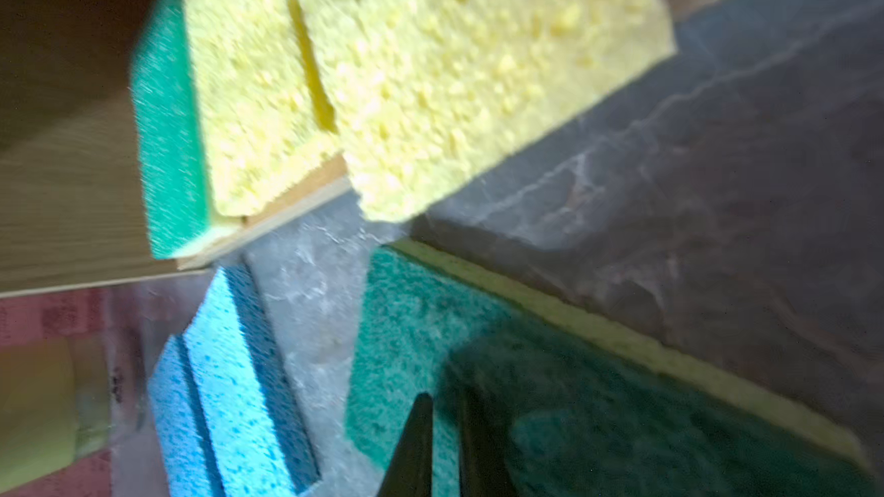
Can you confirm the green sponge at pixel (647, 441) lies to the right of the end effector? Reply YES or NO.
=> YES.
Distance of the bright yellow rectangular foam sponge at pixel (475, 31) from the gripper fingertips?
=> Distance is 9.1 centimetres.
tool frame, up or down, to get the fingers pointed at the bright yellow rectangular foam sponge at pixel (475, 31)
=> Move the gripper up.
